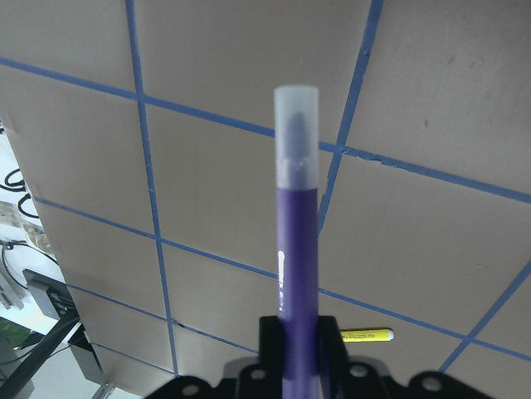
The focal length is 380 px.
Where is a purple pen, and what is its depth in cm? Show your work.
Position in the image: (295, 101)
Edges: (277, 242), (317, 242)
Apparent size = 317 - 277 = 40 px
Actual size ≈ 1.5 cm
Depth = focal length × actual size / apparent size = 380 × 1.5 / 40 = 14.2 cm
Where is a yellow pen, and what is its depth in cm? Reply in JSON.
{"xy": [378, 334], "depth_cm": 57.5}
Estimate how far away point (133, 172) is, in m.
0.535
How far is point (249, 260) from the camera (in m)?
0.577
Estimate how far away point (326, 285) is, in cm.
55.7
